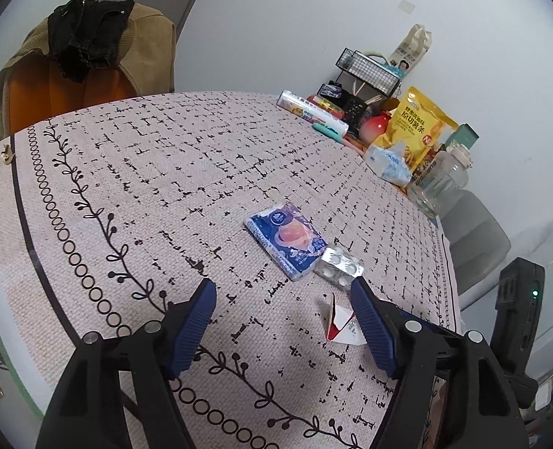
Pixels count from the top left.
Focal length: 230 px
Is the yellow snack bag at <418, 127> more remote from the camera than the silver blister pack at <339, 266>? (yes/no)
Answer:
yes
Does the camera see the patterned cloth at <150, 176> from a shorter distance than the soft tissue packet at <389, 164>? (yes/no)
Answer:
yes
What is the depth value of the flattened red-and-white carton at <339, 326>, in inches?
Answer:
around 7.3 inches
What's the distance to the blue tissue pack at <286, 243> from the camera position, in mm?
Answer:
around 204 millimeters
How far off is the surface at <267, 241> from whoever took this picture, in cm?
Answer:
around 20.4 centimeters
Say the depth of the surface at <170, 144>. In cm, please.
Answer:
around 25.2 centimeters
